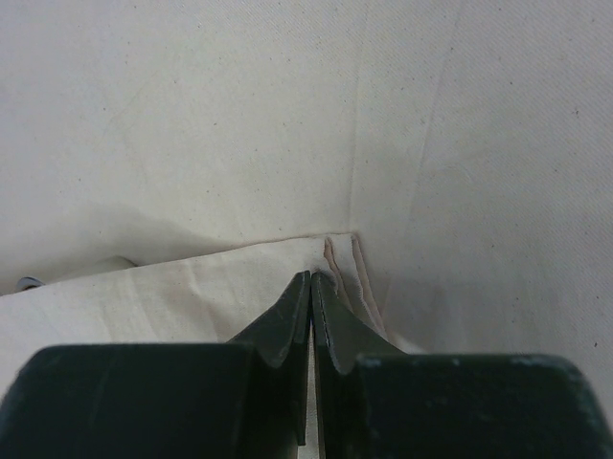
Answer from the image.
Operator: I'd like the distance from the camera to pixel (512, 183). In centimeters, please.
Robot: 10.4
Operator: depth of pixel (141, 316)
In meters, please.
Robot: 0.164
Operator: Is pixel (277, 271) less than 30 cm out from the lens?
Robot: yes
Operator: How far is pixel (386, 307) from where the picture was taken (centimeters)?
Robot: 13.8
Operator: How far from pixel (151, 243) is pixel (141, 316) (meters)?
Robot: 0.044
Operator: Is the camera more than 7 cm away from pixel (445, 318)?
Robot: yes
